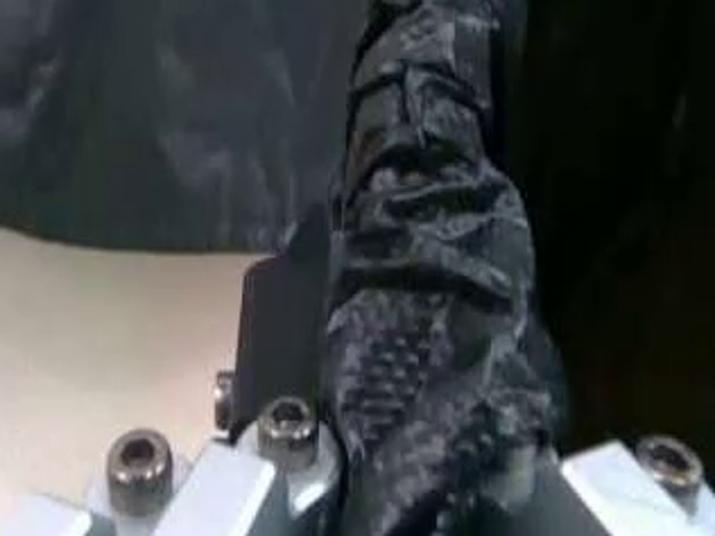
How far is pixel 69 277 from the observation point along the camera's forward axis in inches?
14.37

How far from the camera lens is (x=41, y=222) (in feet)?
0.89

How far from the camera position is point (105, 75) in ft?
0.89

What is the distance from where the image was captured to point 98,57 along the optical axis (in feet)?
0.88

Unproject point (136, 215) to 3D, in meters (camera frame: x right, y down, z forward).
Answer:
(-0.090, -0.016, 0.291)

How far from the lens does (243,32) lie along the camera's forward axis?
1.015 ft

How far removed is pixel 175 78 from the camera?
29.0 centimetres

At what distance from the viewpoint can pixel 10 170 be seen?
0.862 feet

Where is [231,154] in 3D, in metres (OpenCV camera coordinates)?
(-0.056, -0.038, 0.322)

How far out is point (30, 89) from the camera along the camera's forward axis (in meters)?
0.26

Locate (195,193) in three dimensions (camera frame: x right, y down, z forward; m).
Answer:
(-0.070, -0.024, 0.310)

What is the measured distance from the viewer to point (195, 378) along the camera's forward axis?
1.385ft
